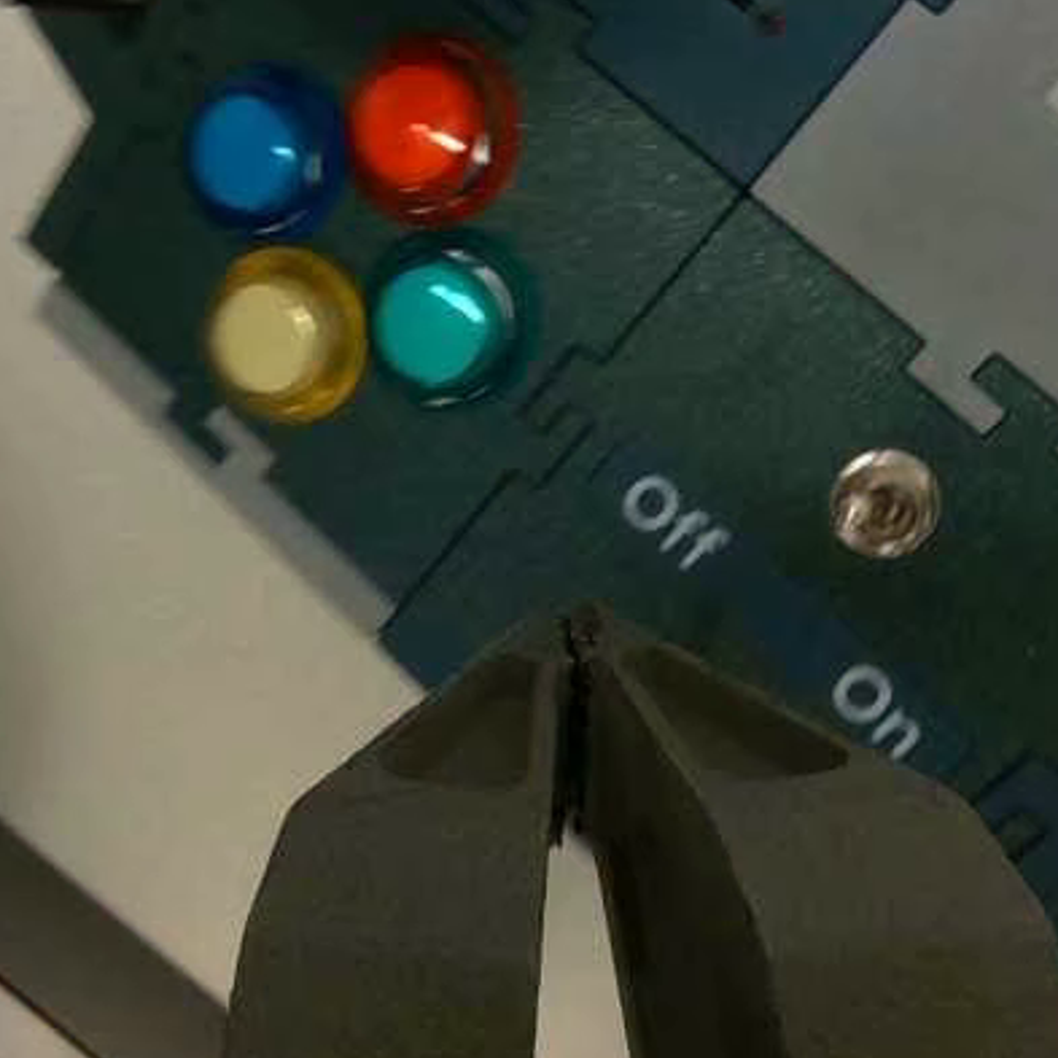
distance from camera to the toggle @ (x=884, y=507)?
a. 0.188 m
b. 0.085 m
a.
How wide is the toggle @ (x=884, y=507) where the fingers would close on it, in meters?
0.017 m.
